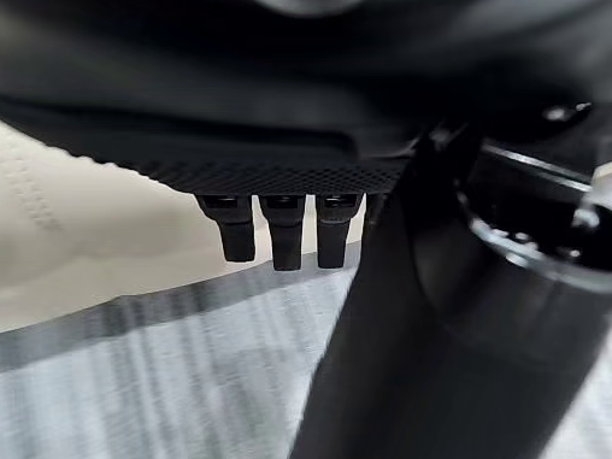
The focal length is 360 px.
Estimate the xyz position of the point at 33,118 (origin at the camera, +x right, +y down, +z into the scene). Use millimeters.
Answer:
(-46, -19, 63)

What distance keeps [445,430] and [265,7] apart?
72 mm

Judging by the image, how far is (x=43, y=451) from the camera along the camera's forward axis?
0.55 m

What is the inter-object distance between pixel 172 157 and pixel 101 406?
2.124ft

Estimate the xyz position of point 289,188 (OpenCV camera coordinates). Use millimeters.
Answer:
(-4, -10, 89)

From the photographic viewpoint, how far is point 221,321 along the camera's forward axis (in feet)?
2.07

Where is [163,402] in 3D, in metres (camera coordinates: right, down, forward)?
(-0.224, 0.273, 0.583)

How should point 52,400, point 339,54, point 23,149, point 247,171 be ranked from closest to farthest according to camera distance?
point 339,54
point 247,171
point 23,149
point 52,400

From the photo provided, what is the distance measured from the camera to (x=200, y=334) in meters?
0.62

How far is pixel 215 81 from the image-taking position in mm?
54

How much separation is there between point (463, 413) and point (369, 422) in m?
0.02

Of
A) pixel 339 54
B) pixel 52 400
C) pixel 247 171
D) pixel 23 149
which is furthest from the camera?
pixel 52 400

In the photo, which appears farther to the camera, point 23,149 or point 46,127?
point 23,149

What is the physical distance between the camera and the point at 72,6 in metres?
0.05

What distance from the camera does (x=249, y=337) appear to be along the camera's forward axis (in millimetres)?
625

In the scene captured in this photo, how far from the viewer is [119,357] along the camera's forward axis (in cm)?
59.8

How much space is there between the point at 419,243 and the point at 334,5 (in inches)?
1.44

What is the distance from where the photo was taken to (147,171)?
7.8 centimetres

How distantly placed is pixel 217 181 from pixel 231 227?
0.275 feet

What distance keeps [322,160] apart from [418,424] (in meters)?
0.05

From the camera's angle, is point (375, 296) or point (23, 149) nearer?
point (375, 296)

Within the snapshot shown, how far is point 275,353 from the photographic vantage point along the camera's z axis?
61.9cm
